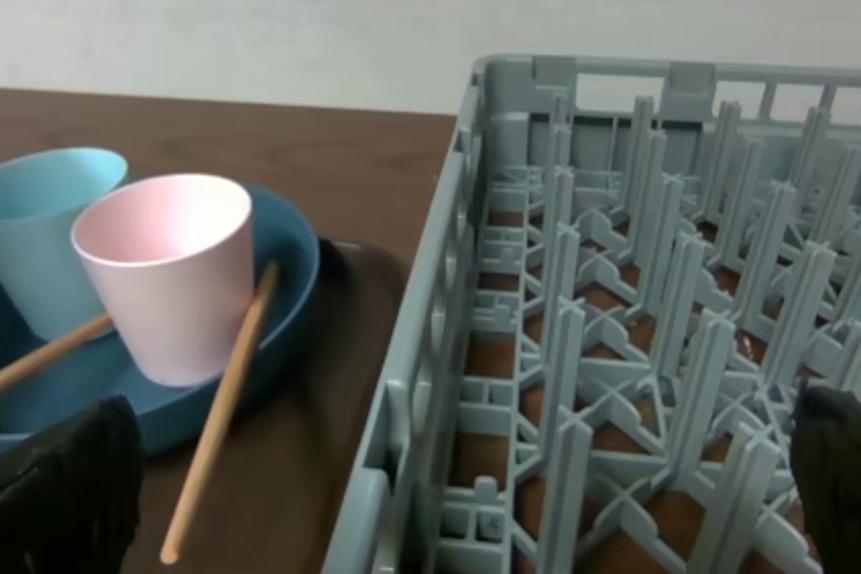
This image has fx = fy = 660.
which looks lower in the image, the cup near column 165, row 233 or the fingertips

The fingertips

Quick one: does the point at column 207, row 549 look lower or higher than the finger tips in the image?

Lower

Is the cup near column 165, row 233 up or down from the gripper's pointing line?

Down

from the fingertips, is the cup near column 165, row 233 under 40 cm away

Yes

